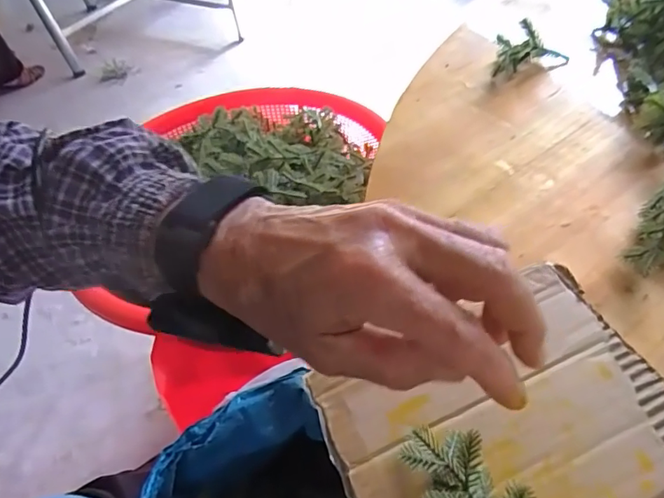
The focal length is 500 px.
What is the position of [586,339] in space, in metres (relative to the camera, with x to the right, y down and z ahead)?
(0.145, 0.052, 0.275)

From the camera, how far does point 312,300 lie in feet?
0.626

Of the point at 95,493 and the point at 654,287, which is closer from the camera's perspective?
the point at 654,287

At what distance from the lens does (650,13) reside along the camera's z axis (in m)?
0.458

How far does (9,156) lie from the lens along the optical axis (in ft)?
0.862

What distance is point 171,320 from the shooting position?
0.260m

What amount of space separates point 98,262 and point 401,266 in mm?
153

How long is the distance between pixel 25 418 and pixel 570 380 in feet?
3.906

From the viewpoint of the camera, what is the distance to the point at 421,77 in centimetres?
49.1

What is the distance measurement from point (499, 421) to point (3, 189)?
0.905ft

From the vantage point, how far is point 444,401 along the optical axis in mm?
262

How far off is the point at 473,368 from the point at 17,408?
1.237m

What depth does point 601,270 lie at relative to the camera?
1.023 feet

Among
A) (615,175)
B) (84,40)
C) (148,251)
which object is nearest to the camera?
(148,251)

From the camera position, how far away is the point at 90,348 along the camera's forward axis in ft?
3.976

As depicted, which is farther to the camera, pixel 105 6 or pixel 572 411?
pixel 105 6

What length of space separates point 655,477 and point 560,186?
0.692 ft

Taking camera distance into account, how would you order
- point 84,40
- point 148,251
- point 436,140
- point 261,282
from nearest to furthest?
point 261,282, point 148,251, point 436,140, point 84,40

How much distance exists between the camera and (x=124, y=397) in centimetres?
112.2

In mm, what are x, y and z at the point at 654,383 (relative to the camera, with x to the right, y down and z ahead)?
(170, 71, 253)

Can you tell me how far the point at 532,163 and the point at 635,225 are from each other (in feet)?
0.305

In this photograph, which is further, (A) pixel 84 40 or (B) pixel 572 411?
(A) pixel 84 40

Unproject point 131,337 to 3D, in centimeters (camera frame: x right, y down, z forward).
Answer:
(-46.9, 21.0, 120.4)
